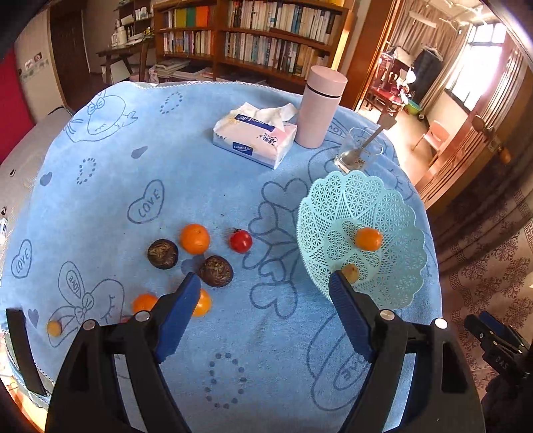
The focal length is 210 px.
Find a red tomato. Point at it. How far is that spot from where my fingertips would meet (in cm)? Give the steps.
Where the fingertips would meet: at (264, 273), depth ≈ 13.1 cm
Red tomato: at (241, 241), depth ≈ 25.5 cm
Ahead = object depth − fingertip depth = 25.5 − 13.1 = 12.4 cm
Right of the fingertips ≈ -2.9 cm
Down from the fingertips ≈ -0.8 cm
Straight-line distance = √(ahead² + right² + down²) = √(12.4² + (-2.9)² + (-0.8)²) = 12.8 cm
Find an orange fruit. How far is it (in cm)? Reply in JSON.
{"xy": [195, 239], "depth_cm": 24.0}
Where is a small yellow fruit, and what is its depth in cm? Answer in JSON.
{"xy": [350, 271], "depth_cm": 25.0}
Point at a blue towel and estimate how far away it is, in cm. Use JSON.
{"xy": [136, 169], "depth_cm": 30.6}
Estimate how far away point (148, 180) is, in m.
0.299
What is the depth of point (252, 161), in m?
0.341
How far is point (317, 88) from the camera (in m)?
0.269
